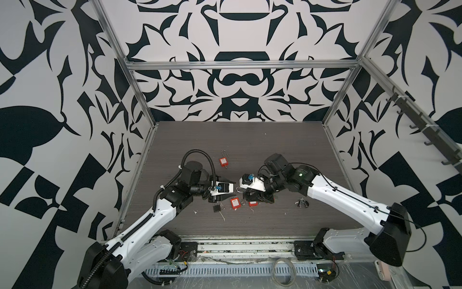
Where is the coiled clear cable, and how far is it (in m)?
(272, 270), 0.706 m
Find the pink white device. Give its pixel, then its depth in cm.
(383, 268), 68.8 cm
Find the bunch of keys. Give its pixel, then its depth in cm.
(301, 201), 88.5 cm
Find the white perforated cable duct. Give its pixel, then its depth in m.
(285, 269), 0.720 m
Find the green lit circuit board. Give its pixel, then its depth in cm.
(326, 272), 71.7 cm
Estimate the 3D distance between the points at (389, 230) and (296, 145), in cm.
75.2
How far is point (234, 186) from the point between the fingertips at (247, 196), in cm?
13.1
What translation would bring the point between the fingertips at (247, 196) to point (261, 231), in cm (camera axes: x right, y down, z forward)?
7.3, 18.0, 8.4
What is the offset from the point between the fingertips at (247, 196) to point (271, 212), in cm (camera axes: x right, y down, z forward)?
12.8, 11.8, 13.4
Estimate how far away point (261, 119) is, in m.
1.28
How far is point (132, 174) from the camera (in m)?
1.05
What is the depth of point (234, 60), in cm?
95.2
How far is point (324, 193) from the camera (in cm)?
49.9
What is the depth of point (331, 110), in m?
1.19
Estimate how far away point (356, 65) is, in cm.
95.2
